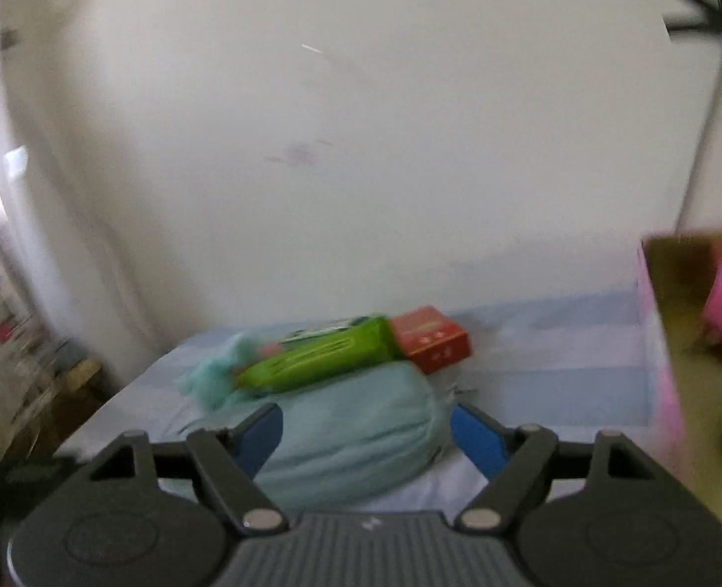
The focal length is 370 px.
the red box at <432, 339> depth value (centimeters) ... 29
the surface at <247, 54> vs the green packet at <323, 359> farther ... surface at <247, 54>
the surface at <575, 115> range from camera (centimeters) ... 24
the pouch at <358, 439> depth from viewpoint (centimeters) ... 20
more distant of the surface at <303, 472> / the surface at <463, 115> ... surface at <463, 115>
